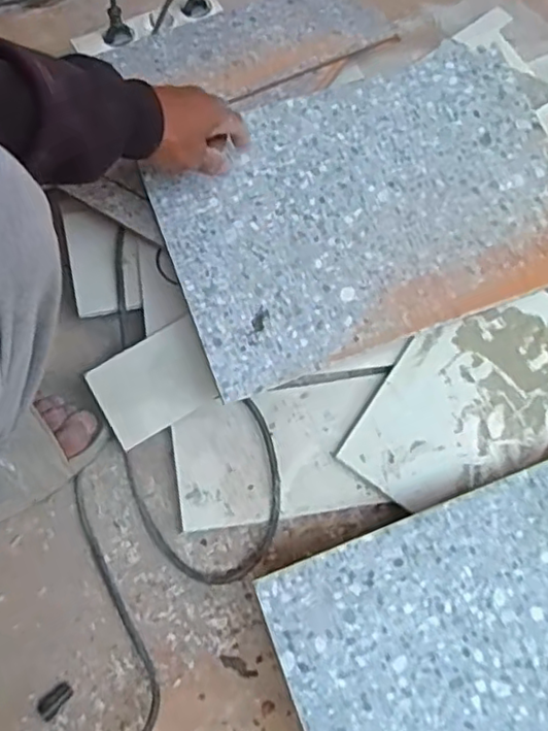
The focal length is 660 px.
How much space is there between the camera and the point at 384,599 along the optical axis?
526 millimetres

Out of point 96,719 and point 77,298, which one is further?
point 77,298

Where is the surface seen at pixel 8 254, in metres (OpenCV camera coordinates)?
(-0.114, -0.048, 0.272)

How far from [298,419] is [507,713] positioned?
0.257 metres

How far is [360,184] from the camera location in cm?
60.7

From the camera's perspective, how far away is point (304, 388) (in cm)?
62.3

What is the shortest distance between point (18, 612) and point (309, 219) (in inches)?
16.42

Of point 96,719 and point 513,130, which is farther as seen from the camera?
point 513,130

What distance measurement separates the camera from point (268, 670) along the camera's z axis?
1.862ft

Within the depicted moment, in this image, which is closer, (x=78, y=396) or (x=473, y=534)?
(x=473, y=534)

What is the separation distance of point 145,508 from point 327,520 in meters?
0.159

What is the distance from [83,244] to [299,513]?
1.052ft

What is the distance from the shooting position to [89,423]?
23.30 inches

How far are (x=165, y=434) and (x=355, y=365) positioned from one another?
187mm

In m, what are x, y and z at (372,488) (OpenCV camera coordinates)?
(0.083, 0.101, 0.597)

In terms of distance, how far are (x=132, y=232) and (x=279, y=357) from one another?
19.2cm

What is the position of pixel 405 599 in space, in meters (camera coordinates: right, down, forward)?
(0.095, 0.168, 0.526)

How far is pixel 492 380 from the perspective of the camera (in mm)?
616

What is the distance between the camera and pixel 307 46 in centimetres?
69.9

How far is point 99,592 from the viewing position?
57.6 cm

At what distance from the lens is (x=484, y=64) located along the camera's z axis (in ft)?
2.137
